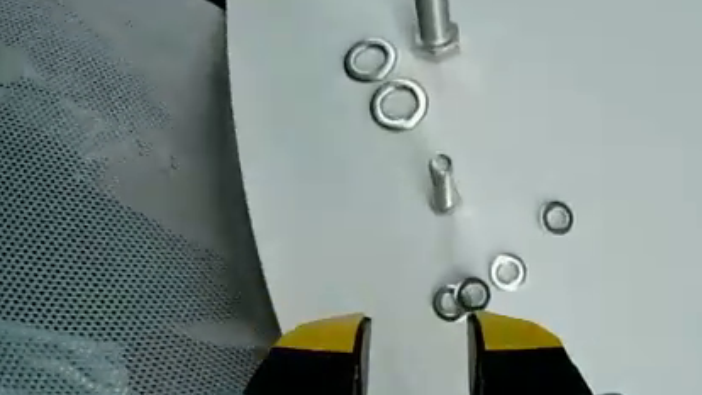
**Question:** If the camera image were flipped horizontally, on which side of the silver washer at (397, 122) would the small washer at (506, 267) appear, right or left?
**Answer:** Left

**Question:** After mirroring the image left-to-right, would the silver washer at (397, 122) sit to the left or right of the small washer at (506, 267)?
**Answer:** Right

